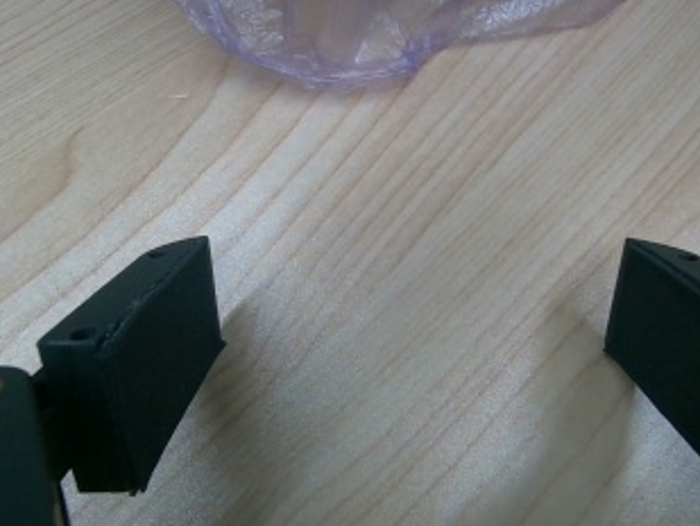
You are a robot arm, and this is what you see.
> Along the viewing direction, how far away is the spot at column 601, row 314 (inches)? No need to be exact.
About 4 inches.
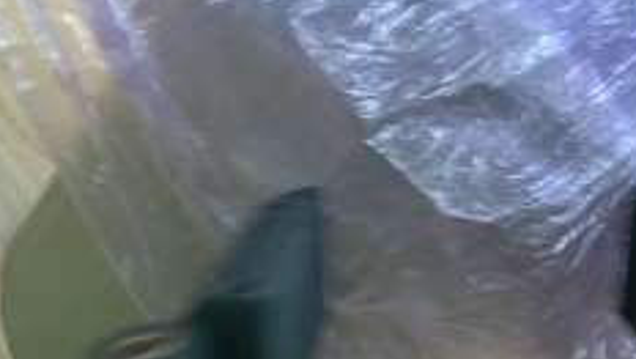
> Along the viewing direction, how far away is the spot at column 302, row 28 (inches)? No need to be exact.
About 4 inches.
